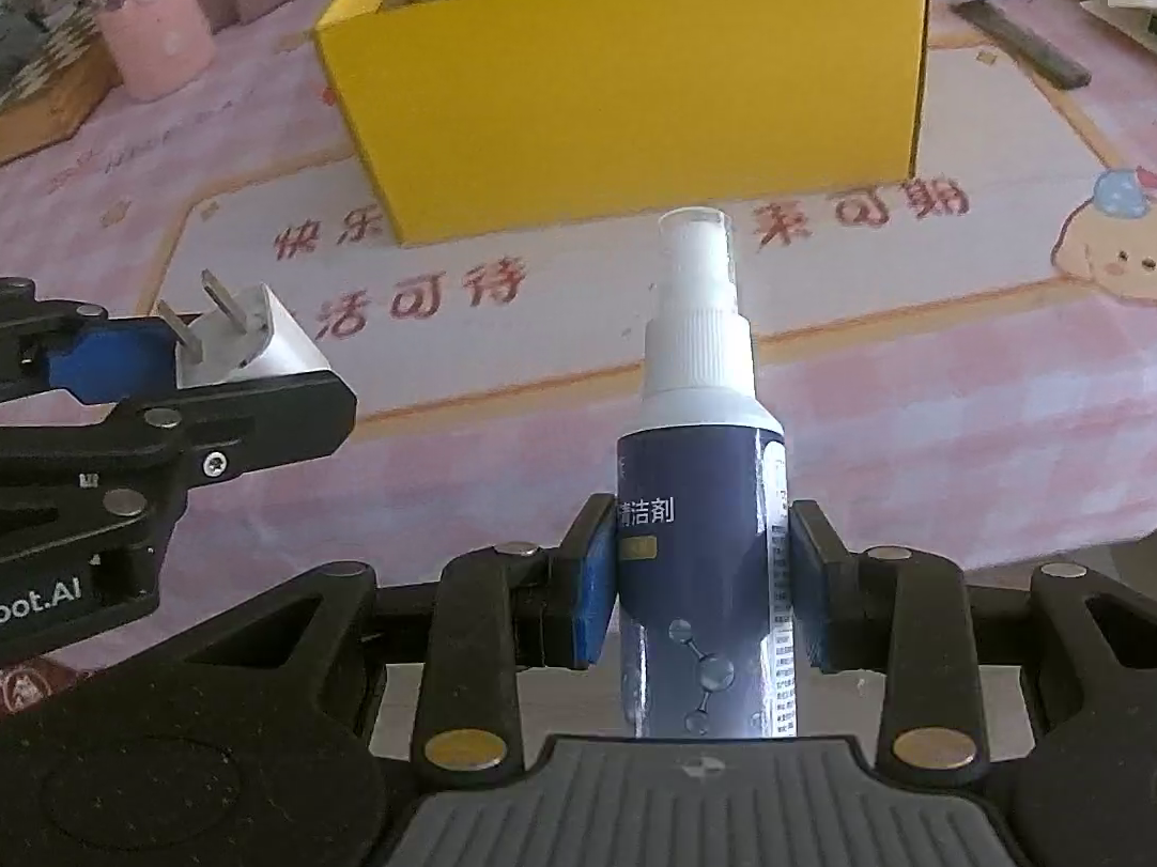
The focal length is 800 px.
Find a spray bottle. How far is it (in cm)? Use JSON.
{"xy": [708, 473], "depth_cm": 12.8}
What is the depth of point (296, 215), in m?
0.387
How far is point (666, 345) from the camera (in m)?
0.145
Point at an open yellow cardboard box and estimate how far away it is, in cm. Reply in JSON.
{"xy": [638, 77], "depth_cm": 30.2}
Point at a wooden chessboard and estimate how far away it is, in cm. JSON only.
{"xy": [40, 98], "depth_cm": 47.9}
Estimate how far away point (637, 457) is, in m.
0.134
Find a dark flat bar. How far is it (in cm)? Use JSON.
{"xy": [1020, 42], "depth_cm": 42.9}
